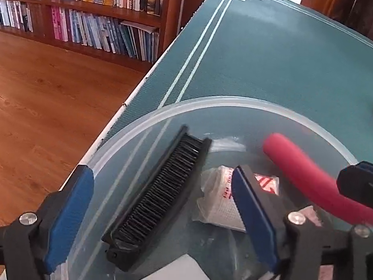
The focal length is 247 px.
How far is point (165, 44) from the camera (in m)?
1.239
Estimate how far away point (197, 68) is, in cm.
26.0
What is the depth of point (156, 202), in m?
0.140
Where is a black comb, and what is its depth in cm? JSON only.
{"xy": [159, 200], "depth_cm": 14.1}
